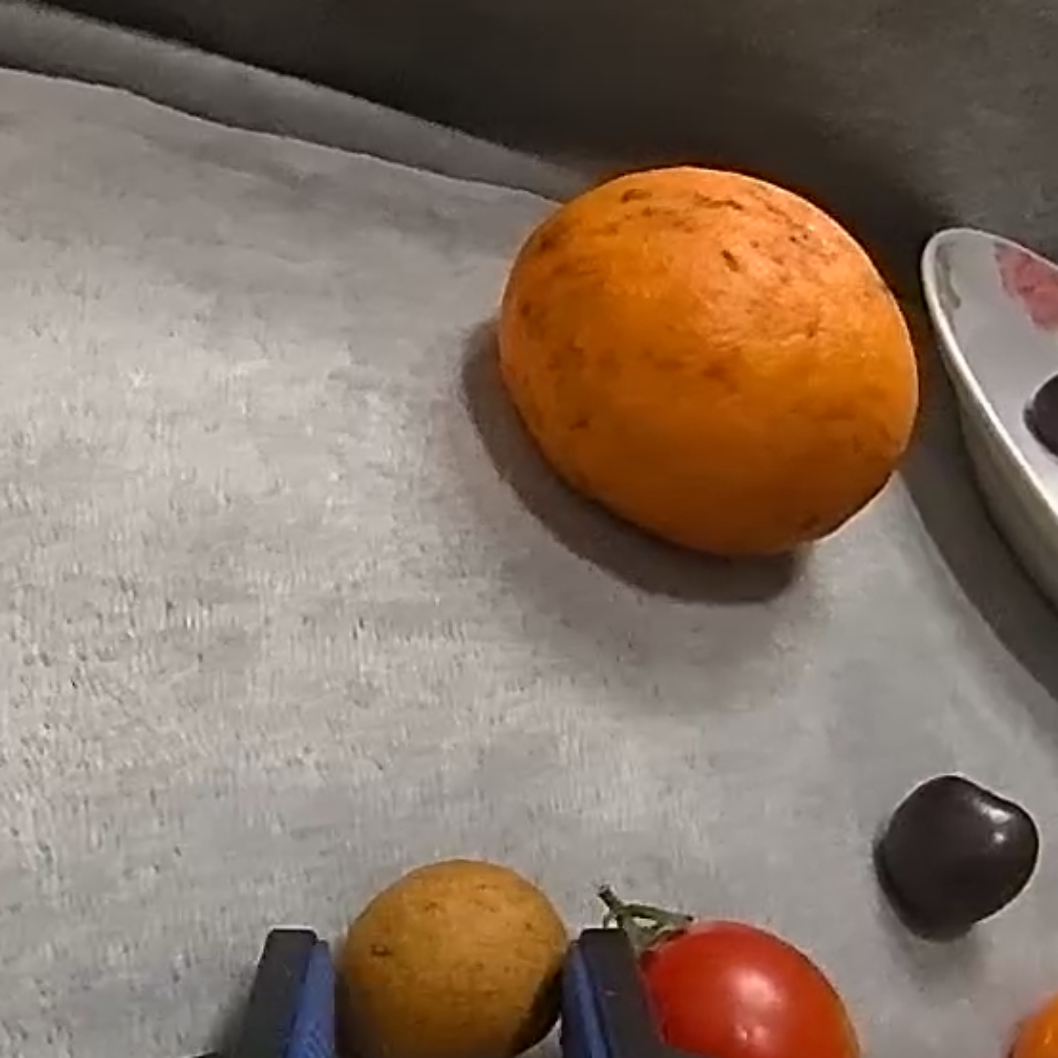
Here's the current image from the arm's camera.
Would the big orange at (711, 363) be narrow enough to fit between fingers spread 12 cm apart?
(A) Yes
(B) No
(A)

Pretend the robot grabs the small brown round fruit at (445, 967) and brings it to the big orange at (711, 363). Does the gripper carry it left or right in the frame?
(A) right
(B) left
(A)

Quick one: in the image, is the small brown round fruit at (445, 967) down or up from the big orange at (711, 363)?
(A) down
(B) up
(A)

